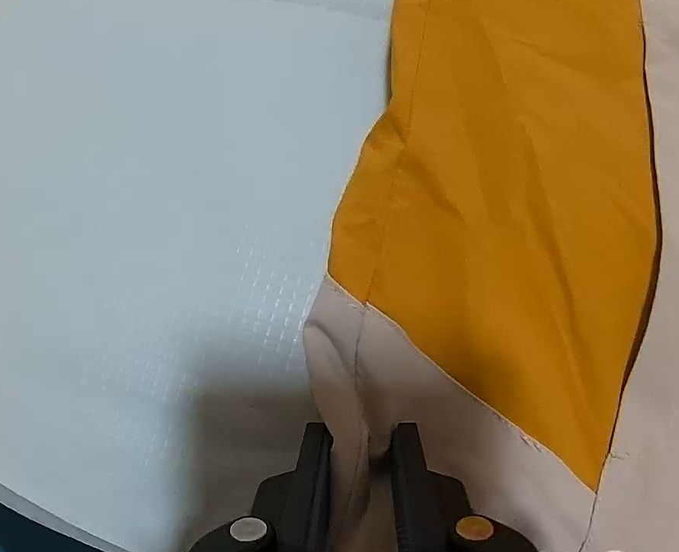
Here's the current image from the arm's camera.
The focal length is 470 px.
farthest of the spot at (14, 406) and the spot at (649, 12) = spot at (649, 12)
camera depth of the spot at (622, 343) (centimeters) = 11.7
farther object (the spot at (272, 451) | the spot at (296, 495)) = spot at (272, 451)
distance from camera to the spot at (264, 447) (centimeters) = 11.6
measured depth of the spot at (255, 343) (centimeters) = 12.2
